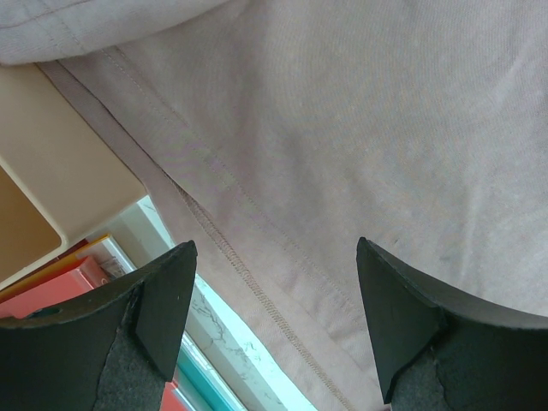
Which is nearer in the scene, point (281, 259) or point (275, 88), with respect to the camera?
point (275, 88)

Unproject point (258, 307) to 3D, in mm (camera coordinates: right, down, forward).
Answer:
(-14, 66, 220)

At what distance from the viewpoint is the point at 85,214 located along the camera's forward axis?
0.123m

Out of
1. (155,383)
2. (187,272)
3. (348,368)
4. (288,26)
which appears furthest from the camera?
(348,368)

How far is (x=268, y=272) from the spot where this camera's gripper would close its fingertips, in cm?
6.4

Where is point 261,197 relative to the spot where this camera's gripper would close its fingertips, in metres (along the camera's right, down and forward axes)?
(-0.008, -0.024, 0.042)

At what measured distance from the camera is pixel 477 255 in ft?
0.615

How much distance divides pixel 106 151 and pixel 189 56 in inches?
2.50

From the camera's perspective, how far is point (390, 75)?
16.0 cm

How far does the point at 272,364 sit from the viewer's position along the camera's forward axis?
0.777ft

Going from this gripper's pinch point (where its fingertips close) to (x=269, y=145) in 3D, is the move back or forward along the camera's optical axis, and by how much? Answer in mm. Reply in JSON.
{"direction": "forward", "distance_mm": 31}

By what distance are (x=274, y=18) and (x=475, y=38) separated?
0.093 metres

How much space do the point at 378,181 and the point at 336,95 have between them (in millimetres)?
50

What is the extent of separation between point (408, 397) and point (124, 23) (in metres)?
0.164

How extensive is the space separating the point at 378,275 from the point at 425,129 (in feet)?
0.291

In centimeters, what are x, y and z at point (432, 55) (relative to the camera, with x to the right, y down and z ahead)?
(7.2, -7.1, 15.5)

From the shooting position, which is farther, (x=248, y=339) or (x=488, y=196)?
(x=248, y=339)

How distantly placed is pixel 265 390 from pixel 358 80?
0.221 metres

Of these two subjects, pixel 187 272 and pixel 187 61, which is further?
pixel 187 61

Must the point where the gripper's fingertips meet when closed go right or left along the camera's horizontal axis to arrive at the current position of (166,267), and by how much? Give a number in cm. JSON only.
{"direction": "left", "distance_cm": 3.5}

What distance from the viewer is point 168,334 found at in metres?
0.111

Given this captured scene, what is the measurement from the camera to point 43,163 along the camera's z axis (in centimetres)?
11.6

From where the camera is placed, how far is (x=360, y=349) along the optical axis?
221 mm

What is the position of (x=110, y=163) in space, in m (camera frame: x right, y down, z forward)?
(-0.075, -0.019, 0.148)

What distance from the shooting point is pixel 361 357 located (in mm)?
223

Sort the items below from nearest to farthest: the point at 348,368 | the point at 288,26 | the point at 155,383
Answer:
the point at 155,383 → the point at 288,26 → the point at 348,368

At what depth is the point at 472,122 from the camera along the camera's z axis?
0.163 metres
